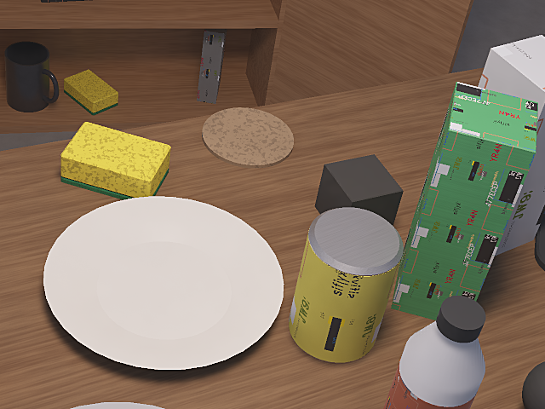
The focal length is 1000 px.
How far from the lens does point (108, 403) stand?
72.5 cm

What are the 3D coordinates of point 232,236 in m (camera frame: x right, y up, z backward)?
(-0.036, -0.028, -0.878)

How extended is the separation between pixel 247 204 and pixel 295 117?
0.499 feet

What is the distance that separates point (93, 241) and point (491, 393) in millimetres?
355

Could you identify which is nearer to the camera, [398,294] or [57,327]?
[57,327]

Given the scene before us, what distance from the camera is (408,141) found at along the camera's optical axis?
104.3cm

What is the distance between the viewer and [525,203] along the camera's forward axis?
2.930 feet

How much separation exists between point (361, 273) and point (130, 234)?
235 millimetres

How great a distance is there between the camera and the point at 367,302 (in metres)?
0.755

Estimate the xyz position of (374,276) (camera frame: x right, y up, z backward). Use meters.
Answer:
(0.075, -0.053, -0.736)

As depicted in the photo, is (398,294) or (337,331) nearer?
(337,331)

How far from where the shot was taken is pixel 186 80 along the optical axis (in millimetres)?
2105

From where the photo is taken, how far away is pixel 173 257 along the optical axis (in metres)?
0.863

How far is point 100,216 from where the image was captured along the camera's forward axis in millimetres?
869

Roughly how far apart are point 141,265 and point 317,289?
17.3 centimetres

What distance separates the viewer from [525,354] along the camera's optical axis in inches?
33.11
